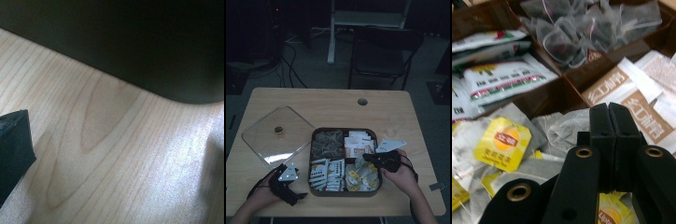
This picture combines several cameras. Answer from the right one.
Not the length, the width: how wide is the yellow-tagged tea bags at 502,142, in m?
0.029m
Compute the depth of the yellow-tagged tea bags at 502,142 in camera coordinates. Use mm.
130mm
